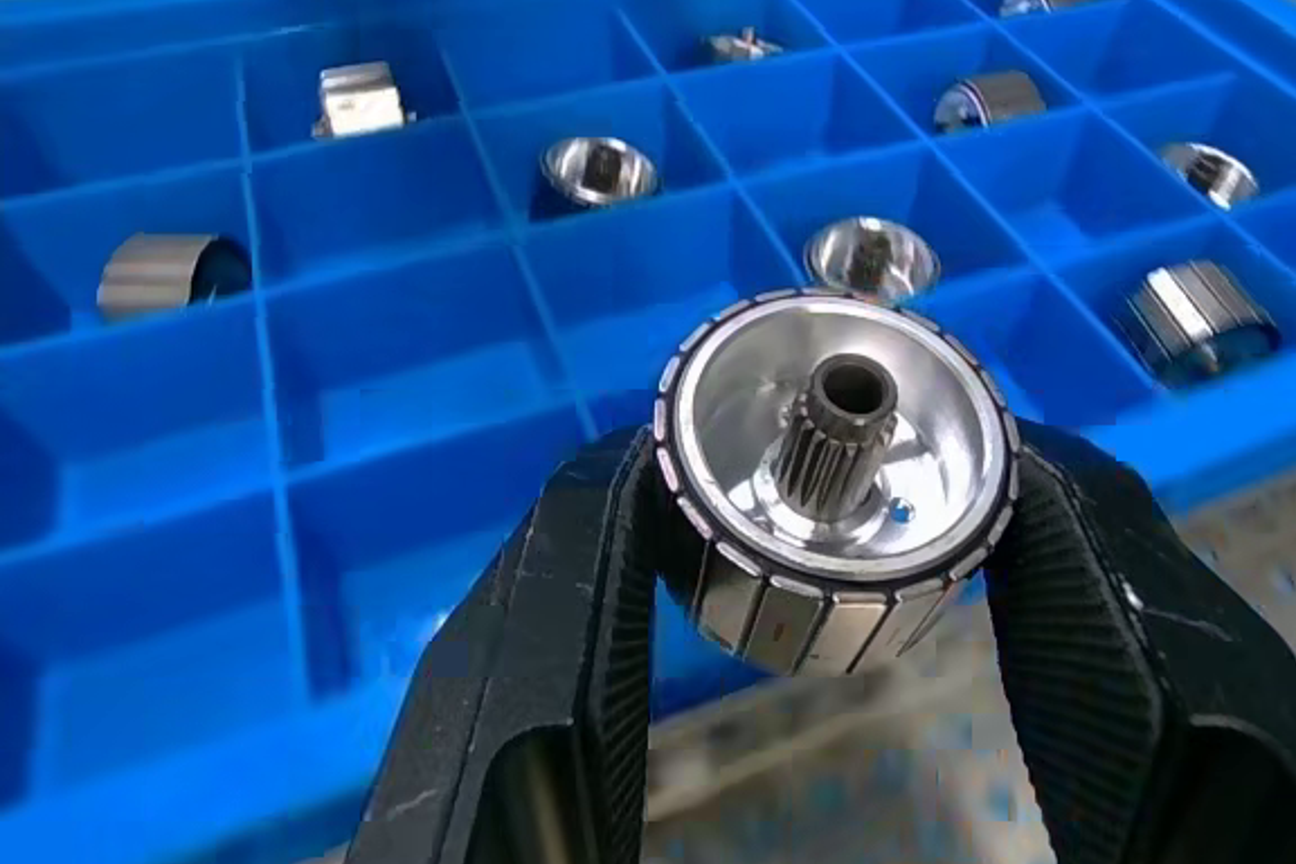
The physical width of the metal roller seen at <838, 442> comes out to 0.034 m.
